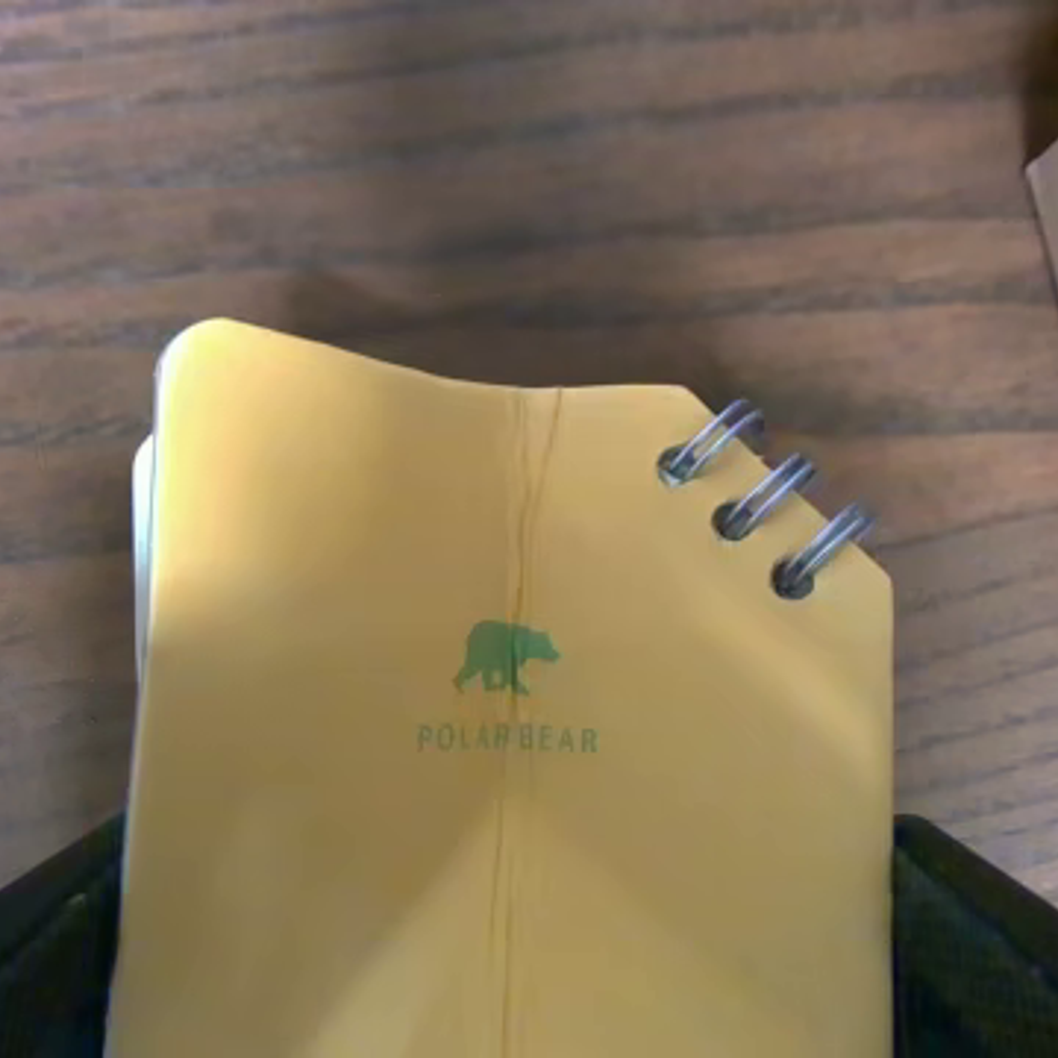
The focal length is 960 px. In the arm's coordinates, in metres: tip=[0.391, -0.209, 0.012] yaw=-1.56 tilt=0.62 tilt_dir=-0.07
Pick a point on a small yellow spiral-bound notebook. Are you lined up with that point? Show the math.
Small yellow spiral-bound notebook: pixel (509, 818)
Where the gripper would land if lowered straight down: (503, 868)
Error right in the image ≈ 0.000 m
Error up in the image ≈ 0.007 m
Image right, in the arm's axes = (cos(yaw), sin(yaw)) = (cos(-1.56), sin(-1.56)) = (0.011, -1.000)
Image up, in the arm's axes = (-sin(yaw), cos(yaw)) = (1.000, 0.011)
Move = error right × image right + error up × image up = 0.000 × (0.011, -1.000) + 0.007 × (1.000, 0.011) = (0.007, 0.000) m
New position = tip + move = (0.391, -0.209) + (0.007, 0.000) = (0.398, -0.209) m
Length of the move = √(0.007² + 0.000²) = 0.007 m
Lined up (within 0.02 m)? 0.007 < 0.02, so yes
